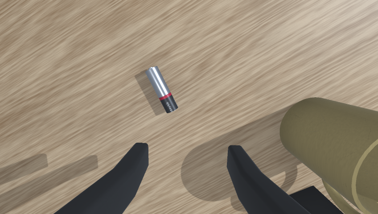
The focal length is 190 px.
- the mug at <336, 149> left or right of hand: right
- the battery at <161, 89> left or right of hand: left
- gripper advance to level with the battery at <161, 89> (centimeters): 9.1
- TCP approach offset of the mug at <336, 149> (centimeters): 3.0
